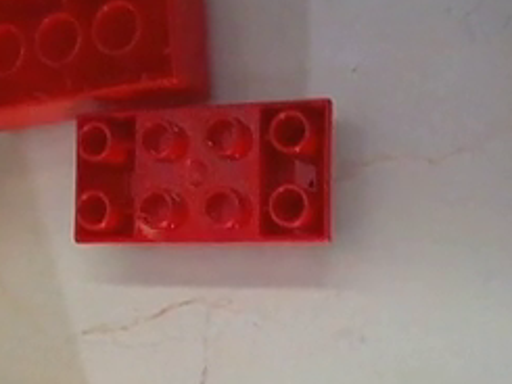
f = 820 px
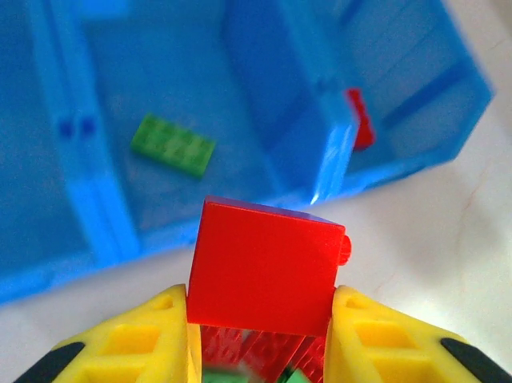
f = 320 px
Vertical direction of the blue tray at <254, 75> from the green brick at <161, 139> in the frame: up
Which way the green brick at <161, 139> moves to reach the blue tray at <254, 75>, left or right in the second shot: right.
